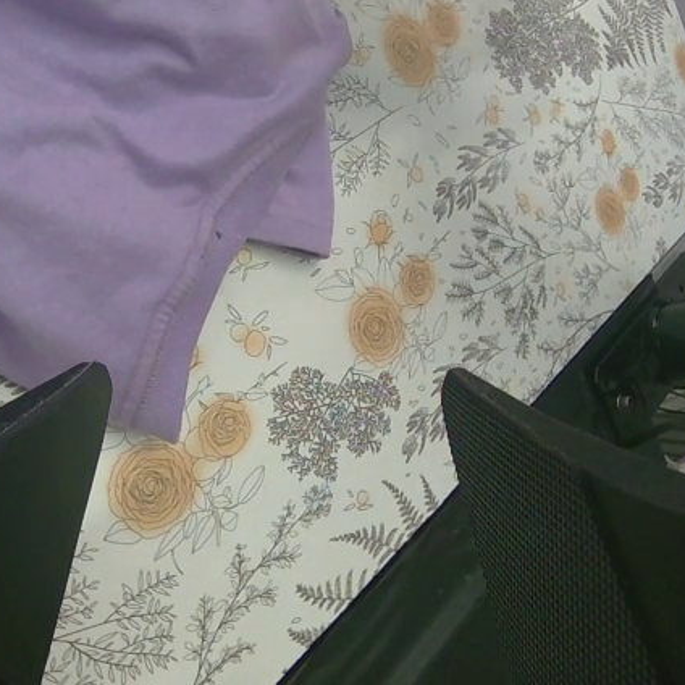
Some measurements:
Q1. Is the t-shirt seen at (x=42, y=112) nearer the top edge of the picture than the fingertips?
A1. Yes.

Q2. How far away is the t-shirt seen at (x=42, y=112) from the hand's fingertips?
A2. About 14.4 centimetres.

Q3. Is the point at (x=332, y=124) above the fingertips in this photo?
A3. Yes.

